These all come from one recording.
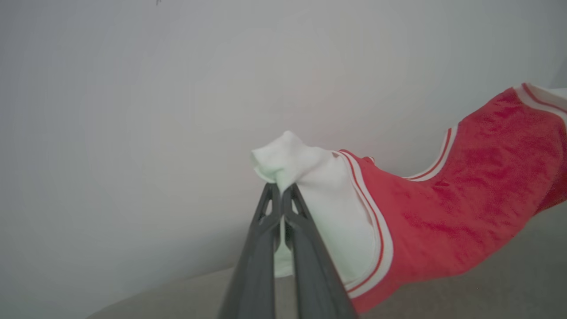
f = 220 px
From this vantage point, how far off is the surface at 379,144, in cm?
~39.3 centimeters.

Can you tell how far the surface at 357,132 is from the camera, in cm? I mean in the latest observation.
~38.7 centimeters.

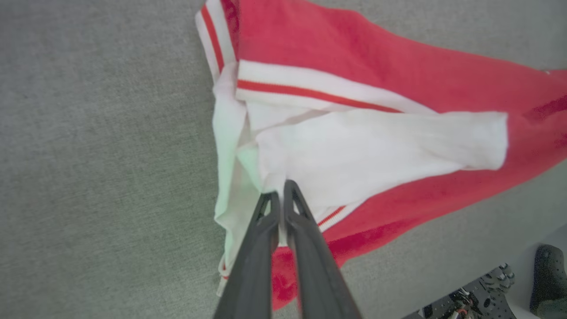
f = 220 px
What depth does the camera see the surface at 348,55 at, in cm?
~13.4 centimeters.

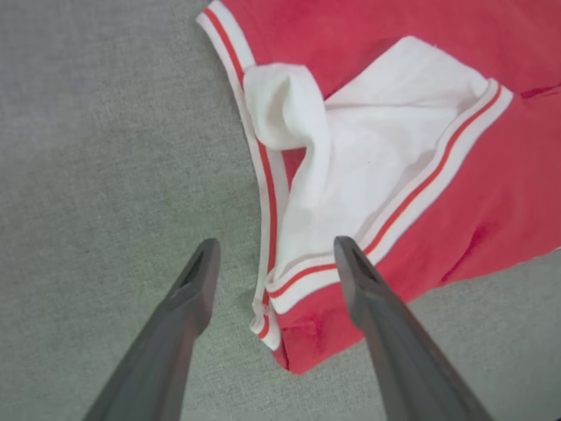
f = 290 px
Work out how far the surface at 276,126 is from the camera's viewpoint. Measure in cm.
~13.5 centimeters.

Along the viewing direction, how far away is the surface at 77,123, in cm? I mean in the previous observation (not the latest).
~11.4 centimeters.

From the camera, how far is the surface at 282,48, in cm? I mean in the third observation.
~14.2 centimeters.

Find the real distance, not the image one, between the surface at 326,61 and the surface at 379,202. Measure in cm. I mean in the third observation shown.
~8.0 centimeters.

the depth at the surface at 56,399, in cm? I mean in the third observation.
~14.1 centimeters.

